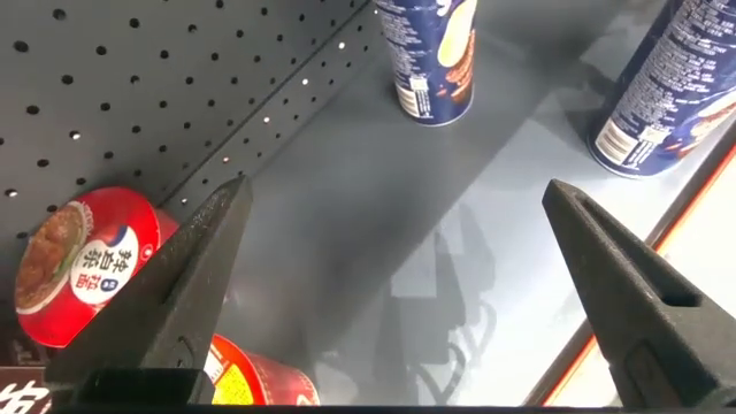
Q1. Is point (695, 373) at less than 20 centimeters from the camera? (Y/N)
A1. Y

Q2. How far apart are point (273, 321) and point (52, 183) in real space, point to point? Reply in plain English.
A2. The distance of point (273, 321) from point (52, 183) is about 166 millimeters.

